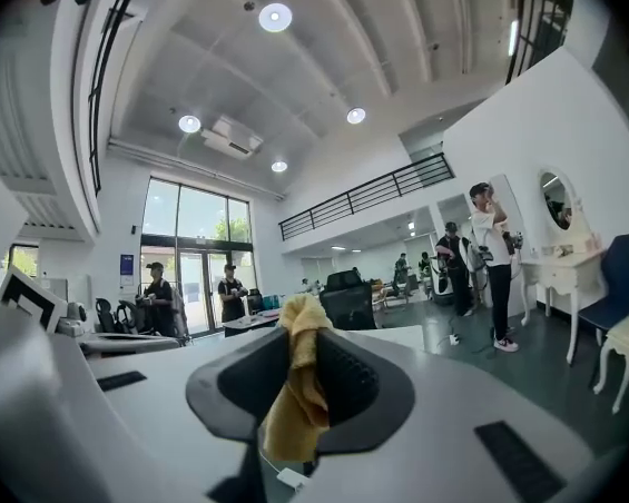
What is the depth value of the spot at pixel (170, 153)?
Depth: 3297 mm.
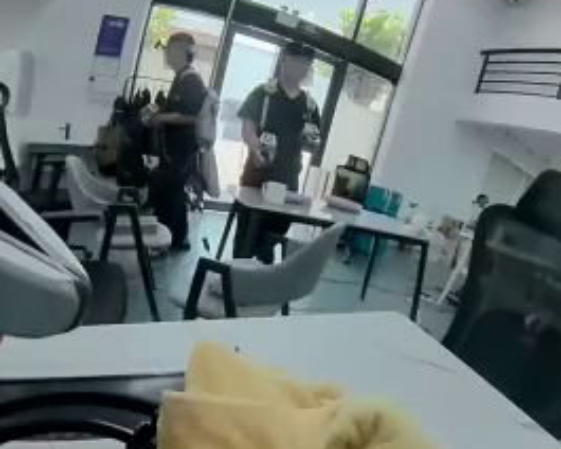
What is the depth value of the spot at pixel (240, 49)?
Depth: 4233 mm.
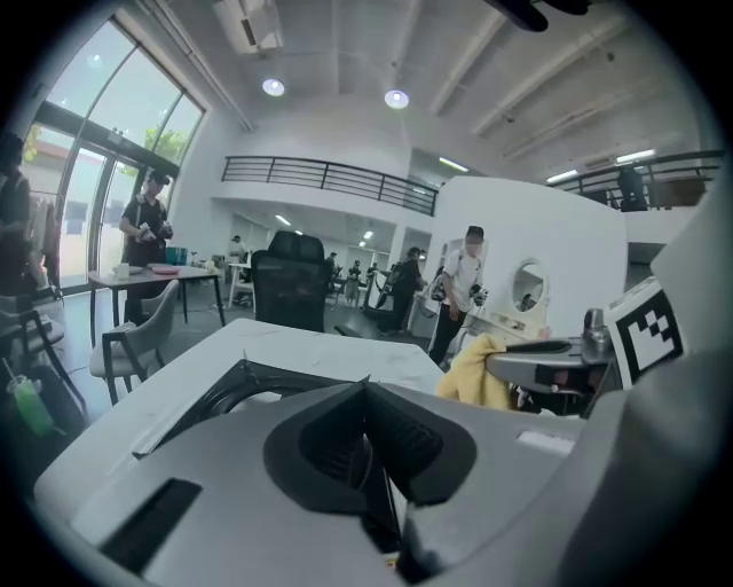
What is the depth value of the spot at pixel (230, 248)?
Depth: 4520 mm.
